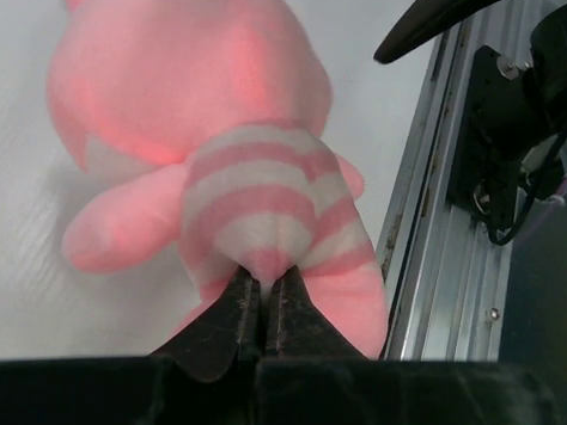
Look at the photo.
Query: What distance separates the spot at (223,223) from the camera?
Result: approximately 13.4 cm
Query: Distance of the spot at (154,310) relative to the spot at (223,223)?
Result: approximately 16.4 cm
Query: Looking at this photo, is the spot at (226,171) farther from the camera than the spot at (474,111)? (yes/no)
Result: no
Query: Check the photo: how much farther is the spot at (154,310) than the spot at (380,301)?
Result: approximately 11.4 cm
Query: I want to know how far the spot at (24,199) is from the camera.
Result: approximately 26.7 cm
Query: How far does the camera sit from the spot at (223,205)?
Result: approximately 13.6 cm
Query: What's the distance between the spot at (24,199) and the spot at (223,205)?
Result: approximately 18.5 cm
